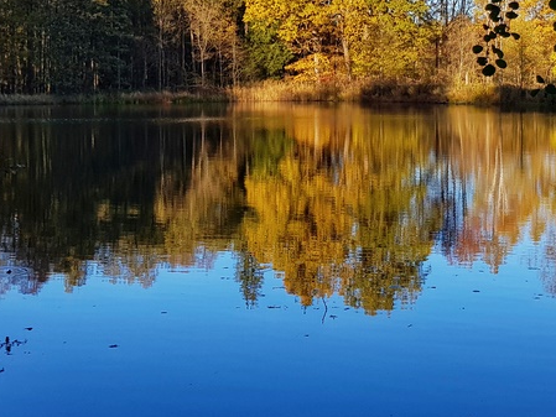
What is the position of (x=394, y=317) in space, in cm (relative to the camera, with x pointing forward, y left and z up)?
(786, -114, -106)

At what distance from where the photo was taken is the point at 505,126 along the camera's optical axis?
3081cm

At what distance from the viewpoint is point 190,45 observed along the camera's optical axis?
192 feet

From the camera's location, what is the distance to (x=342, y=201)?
14715 mm

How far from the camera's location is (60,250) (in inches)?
437

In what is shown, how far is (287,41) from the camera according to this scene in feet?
164

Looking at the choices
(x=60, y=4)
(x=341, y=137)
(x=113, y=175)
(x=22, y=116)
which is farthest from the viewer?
(x=60, y=4)

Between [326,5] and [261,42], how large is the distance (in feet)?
22.9

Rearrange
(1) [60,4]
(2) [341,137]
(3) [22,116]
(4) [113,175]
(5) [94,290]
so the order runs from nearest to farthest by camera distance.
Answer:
(5) [94,290] < (4) [113,175] < (2) [341,137] < (3) [22,116] < (1) [60,4]

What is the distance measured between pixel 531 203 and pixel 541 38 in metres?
25.2

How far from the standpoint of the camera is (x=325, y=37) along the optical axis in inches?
2002

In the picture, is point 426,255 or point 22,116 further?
point 22,116

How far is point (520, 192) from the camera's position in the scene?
50.7 ft

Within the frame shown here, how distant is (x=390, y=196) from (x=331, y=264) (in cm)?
540

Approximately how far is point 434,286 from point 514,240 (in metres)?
2.81

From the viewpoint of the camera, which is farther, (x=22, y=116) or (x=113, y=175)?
(x=22, y=116)

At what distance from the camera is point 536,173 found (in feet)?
57.9

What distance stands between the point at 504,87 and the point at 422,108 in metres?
4.46

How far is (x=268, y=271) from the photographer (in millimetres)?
9825

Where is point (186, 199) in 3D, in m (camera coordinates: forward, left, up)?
(15.08, 1.70, 0.18)

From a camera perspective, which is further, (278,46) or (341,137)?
(278,46)

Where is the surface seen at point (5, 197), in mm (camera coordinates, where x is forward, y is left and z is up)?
(15675, 5217, 236)

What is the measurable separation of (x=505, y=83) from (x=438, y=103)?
452cm
